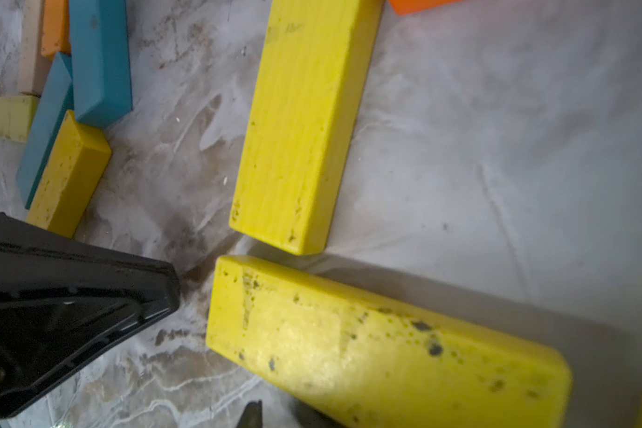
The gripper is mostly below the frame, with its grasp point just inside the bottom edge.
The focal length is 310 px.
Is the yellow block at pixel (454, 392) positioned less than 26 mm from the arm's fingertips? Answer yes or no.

no

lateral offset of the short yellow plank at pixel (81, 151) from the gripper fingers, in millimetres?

left by 105 mm

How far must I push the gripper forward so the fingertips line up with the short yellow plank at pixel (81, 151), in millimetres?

roughly 96 mm

